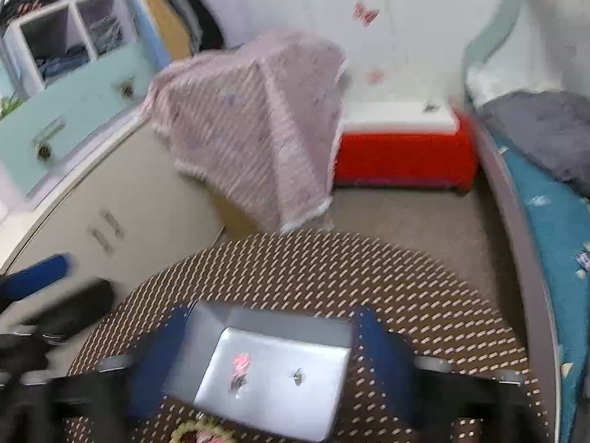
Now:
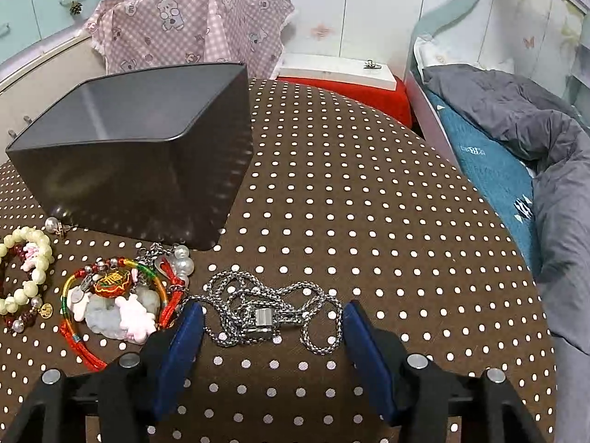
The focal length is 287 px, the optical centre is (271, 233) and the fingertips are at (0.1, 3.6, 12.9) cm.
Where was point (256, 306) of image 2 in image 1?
out of view
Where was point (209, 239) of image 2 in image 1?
[332, 436]
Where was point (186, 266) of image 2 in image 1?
out of view
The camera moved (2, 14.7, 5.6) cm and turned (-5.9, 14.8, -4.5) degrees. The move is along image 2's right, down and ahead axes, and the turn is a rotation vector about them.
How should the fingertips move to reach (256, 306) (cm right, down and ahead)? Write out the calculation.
Match in image 1: out of view, so can't triangulate
Depth: about 12.7 cm
Right of the camera = (x - centre x) * depth / focal length = (256 - 271) * 12.7 / 287 = -0.7 cm
Down from the camera = (y - centre y) * depth / focal length = (306 - 233) * 12.7 / 287 = 3.2 cm
From the fingertips = (right, down, depth) - fingertips = (-0.7, 3.2, 12.7) - (0.1, 3.6, 12.9) = (-0.8, -0.4, -0.2) cm
If I closed now, would that point be between the fingertips? yes
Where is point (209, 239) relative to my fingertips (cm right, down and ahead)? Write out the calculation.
Match in image 1: (332, 436)
Lens distortion: too large to triangulate
Depth: about 14.6 cm
Right of the camera = (x - centre x) * depth / focal length = (209 - 271) * 14.6 / 287 = -3.2 cm
Down from the camera = (y - centre y) * depth / focal length = (239 - 233) * 14.6 / 287 = 0.3 cm
From the fingertips = (right, down, depth) - fingertips = (-3.2, 0.3, 14.6) - (0.1, 3.6, 12.9) = (-3.3, -3.3, 1.7) cm
If I closed now, would that point be between the fingertips? no
